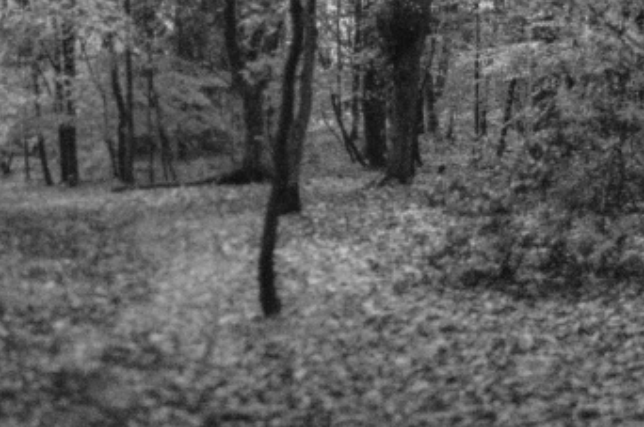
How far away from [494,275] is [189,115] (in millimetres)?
25684

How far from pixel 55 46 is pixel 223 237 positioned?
23.1 m

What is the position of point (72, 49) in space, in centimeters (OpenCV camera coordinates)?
(-815, -535, 3817)

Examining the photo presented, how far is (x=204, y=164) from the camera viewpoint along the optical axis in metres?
40.1

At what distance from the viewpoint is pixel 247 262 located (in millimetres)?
15328

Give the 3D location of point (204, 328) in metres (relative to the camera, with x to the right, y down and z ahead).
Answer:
(-1.16, 1.13, 11.77)

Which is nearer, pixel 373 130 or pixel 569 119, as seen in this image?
pixel 569 119

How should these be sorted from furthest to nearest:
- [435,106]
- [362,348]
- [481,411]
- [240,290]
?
1. [435,106]
2. [240,290]
3. [362,348]
4. [481,411]

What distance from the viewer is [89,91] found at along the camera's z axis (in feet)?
133

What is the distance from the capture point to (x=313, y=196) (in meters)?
23.6

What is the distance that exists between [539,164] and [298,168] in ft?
25.5

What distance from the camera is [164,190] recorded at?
28641 millimetres

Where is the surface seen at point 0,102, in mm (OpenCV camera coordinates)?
(-9527, -3273, 34516)

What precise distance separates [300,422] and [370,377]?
4.37ft

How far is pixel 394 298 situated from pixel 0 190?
27.1m

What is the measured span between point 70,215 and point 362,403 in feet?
48.9

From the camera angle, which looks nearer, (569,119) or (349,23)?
(569,119)

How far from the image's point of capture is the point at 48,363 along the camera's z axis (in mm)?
9533

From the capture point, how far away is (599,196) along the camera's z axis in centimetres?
1362

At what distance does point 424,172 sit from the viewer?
96.4 feet

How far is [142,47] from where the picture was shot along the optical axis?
33.6 m

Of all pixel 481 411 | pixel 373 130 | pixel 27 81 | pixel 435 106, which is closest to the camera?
pixel 481 411

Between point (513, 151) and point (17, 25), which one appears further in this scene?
point (17, 25)
